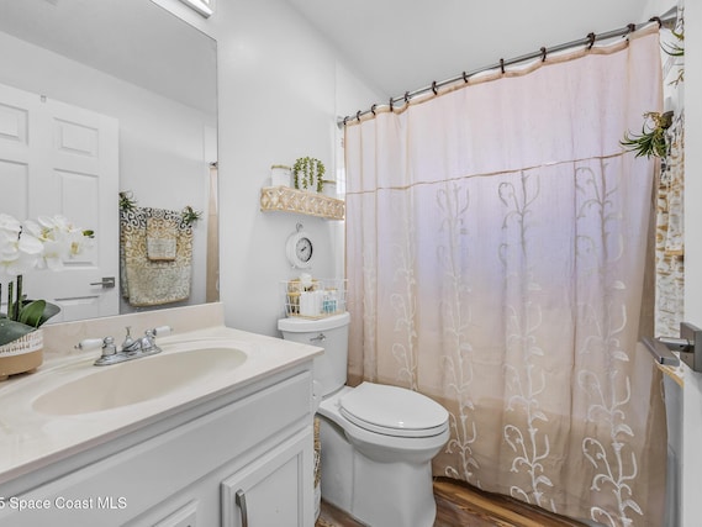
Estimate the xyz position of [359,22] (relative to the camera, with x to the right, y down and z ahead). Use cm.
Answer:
(5, -135, 176)

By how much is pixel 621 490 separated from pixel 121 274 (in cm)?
206

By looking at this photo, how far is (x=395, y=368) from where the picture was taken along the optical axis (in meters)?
1.76

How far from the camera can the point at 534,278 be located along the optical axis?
1390 millimetres

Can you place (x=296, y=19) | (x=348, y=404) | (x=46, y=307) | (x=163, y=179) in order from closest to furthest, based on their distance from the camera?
(x=46, y=307) < (x=163, y=179) < (x=348, y=404) < (x=296, y=19)

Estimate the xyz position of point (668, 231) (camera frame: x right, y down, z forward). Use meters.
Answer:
(1.05, -0.11, 1.03)

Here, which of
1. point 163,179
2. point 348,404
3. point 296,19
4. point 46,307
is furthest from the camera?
point 296,19

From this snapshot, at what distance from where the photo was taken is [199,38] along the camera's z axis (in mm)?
1286

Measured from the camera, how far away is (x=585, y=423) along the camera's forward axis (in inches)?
51.1

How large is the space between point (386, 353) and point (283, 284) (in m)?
0.70

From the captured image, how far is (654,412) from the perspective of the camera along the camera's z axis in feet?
3.85

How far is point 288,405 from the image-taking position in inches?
35.9

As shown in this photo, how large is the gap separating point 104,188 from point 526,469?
2028mm

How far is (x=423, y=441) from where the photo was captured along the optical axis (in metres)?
1.22

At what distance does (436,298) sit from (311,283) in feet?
2.18

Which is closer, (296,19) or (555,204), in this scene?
(555,204)

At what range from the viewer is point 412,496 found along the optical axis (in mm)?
1292

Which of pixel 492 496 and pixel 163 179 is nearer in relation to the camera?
pixel 163 179

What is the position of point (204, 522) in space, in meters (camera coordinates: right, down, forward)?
(-0.33, 0.58, 0.70)

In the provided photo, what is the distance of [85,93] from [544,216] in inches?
69.1

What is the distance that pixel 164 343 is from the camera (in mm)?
1085

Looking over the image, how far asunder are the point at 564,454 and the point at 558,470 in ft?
0.26
